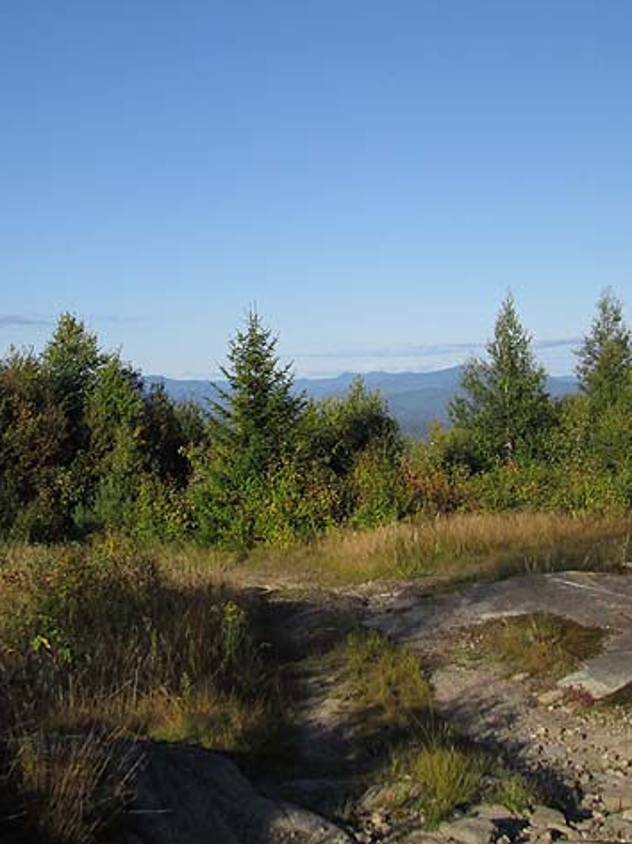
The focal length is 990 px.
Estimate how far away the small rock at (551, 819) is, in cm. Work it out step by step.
Edge pixels: (527, 816), (575, 828)
Physical size ≈ 27.5 cm
Size in the image = √((575 − 527)² + (828 − 816)²) = 49 px
Depth = focal length × physical size / size in the image = 990 × 27.5 / 49 = 555.6 cm
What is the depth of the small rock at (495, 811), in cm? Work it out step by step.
Edge pixels: (472, 809), (519, 815)
Physical size ≈ 26.7 cm
Size in the image = √((519 − 472)² + (815 − 809)²) = 47 px
Depth = focal length × physical size / size in the image = 990 × 26.7 / 47 = 562.4 cm
